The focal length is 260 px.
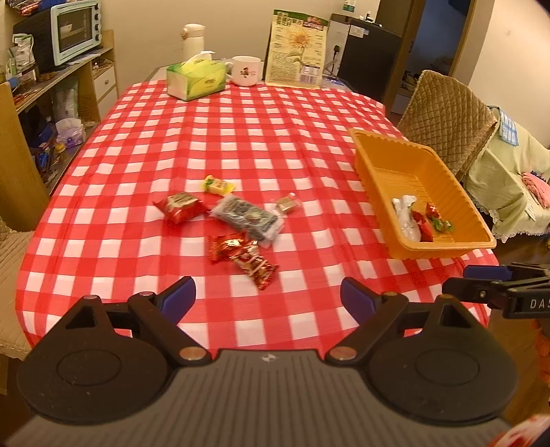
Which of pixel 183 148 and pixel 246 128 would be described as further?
pixel 246 128

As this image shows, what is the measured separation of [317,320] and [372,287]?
85 millimetres

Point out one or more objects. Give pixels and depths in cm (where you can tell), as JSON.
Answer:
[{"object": "dark packet", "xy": [248, 218], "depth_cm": 31.6}, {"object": "orange tray", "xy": [443, 250]}, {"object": "red packet", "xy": [180, 206], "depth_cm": 29.8}, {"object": "toaster oven", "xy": [74, 31]}, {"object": "small brown sweet", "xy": [286, 205], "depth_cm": 35.5}, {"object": "tall sunflower-printed bag", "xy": [297, 47], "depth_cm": 68.8}]

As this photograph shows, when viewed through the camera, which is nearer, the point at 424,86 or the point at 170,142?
the point at 170,142

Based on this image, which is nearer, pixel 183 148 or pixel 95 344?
pixel 95 344

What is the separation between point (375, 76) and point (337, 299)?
124.8cm

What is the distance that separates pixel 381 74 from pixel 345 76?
8.13 inches

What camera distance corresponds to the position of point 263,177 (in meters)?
0.407

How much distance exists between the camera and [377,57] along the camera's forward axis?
1016 millimetres

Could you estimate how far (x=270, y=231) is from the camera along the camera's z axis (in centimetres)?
30.9

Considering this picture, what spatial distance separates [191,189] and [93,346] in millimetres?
330

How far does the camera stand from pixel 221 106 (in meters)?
0.574

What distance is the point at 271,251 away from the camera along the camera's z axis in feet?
1.027

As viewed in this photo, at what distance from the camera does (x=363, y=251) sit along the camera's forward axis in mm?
330

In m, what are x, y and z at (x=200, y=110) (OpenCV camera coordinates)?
(-0.158, -0.248, 0.547)

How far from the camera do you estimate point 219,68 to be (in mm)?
589

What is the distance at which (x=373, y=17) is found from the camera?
107.2 centimetres

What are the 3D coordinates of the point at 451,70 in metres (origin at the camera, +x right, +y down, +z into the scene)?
(1.606, -1.283, 1.531)
